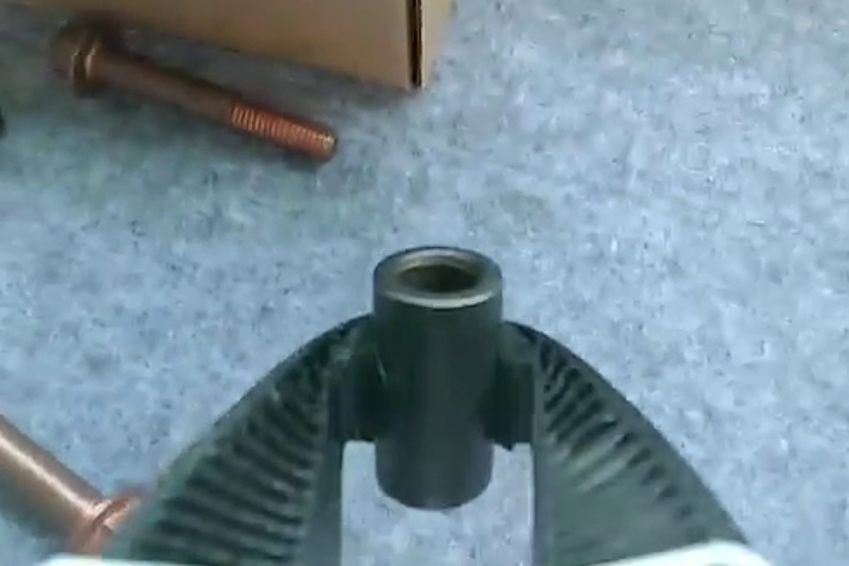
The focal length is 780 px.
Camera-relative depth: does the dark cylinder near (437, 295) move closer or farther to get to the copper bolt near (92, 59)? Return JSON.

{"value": "farther"}

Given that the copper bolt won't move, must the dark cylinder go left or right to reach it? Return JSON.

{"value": "left"}

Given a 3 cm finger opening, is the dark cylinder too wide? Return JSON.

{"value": false}

